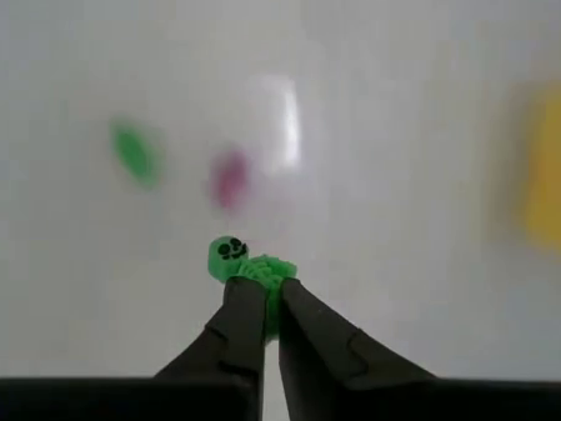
Q: Would the purple trinket at (229,178) go between two walls 0.36 in apart? Yes or no?
A: No.
Q: Distance of the loose green trinket at (133,151) from the lens? A rough figure will do.
A: About 9 in.
Q: What's the distance to the purple trinket at (229,178) from the camera position? A rough figure will do.
A: About 10 in.
